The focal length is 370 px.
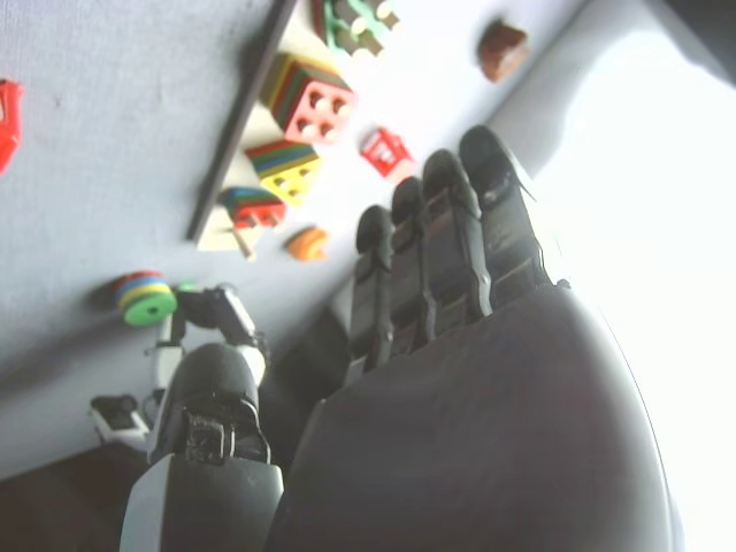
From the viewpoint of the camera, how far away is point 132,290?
1.082ft

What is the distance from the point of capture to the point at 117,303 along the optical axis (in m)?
0.34

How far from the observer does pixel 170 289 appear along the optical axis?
0.36 metres

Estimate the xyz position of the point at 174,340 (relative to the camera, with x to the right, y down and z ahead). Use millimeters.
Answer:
(-211, 53, 365)

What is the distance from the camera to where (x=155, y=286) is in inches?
13.31

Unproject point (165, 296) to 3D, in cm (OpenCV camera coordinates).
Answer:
(-20.6, 0.9, 34.1)

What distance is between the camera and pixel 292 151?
274mm

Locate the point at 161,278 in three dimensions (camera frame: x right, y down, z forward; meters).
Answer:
(-0.217, -0.007, 0.355)

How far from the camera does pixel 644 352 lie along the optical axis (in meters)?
0.53

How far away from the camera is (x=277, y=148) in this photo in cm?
27.5

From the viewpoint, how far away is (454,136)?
467 mm

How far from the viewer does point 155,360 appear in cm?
35.0
